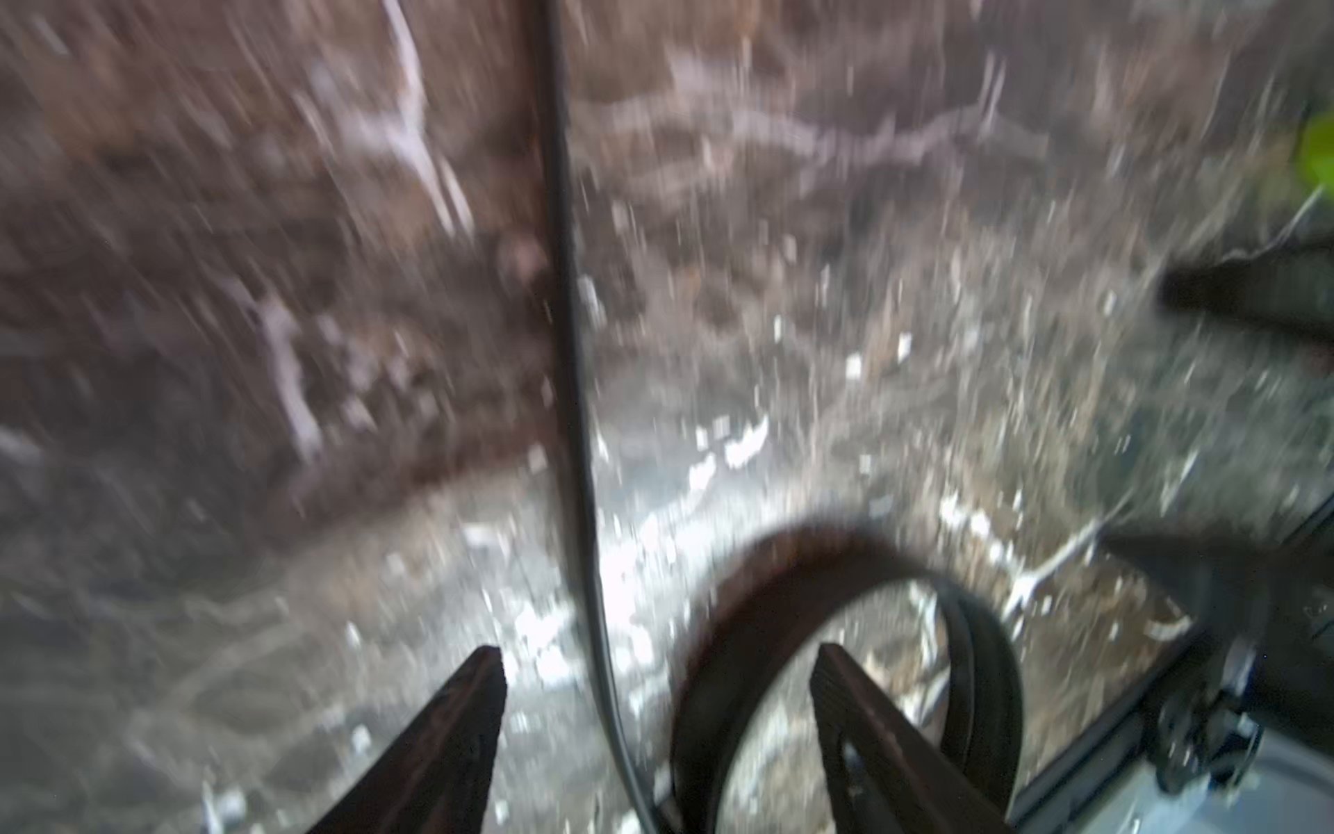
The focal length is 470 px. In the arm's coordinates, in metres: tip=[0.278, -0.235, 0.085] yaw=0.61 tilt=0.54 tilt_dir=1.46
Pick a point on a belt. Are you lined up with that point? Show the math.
Belt: pixel (563, 288)
Spot straight below the gripper: (579, 548)
Error right in the picture ≈ -0.005 m
Error up in the picture ≈ 0.082 m
Picture right, in the arm's axes = (cos(yaw), sin(yaw)) = (cos(0.61), sin(0.61)) = (0.820, 0.573)
Picture up, in the arm's axes = (-sin(yaw), cos(yaw)) = (-0.573, 0.820)
Move = error right × picture right + error up × picture up = -0.005 × (0.820, 0.573) + 0.082 × (-0.573, 0.820) = (-0.051, 0.064) m
New position = tip + move = (0.278, -0.235) + (-0.051, 0.064) = (0.227, -0.171) m
Length of the move = √((-0.051)² + 0.064²) = 0.082 m
Lined up (within 0.02 m)? 0.082 ≥ 0.02, so no
